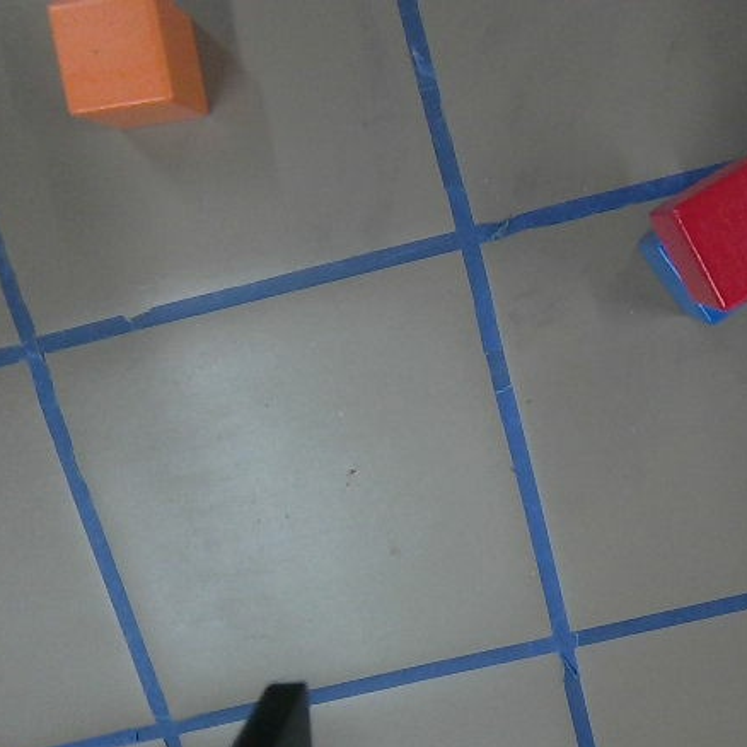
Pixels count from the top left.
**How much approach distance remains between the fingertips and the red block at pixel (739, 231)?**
Approx. 0.183 m

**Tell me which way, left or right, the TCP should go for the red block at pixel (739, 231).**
Right

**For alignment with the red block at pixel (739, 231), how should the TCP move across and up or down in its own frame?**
0.093 m right, 0.112 m up

